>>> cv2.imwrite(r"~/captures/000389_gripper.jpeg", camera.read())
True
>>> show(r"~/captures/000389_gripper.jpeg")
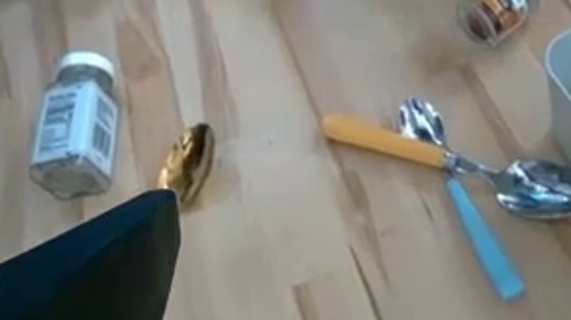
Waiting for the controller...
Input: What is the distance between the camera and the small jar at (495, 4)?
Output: 43.4cm.
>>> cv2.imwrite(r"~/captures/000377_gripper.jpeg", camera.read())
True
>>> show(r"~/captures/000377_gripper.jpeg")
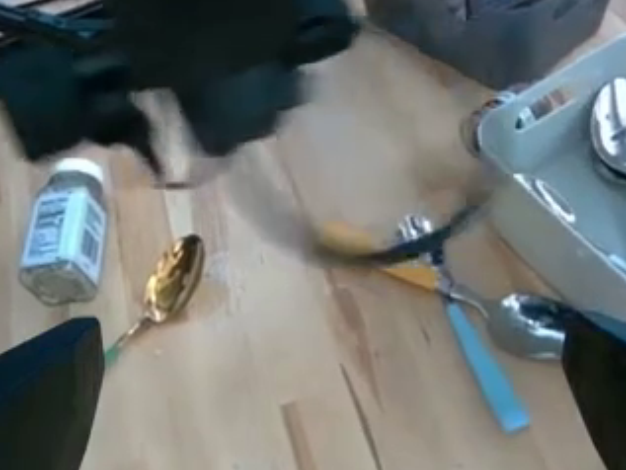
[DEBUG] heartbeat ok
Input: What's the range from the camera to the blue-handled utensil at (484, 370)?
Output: 37.5cm.
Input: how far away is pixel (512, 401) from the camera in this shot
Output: 35.8cm.
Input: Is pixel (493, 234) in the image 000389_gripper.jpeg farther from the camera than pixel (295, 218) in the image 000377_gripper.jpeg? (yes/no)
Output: No.
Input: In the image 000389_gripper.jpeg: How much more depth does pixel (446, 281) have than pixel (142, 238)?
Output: 29.3cm.
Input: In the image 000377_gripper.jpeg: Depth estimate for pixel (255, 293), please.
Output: 44.4cm.
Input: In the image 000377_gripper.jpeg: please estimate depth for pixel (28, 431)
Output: 7.9cm.
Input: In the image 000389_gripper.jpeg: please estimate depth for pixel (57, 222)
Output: 49.5cm.
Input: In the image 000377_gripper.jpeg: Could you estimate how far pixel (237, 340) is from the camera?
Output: 42.5cm.
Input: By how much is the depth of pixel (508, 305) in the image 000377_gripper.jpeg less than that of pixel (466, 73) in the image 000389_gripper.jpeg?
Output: 6.5cm.
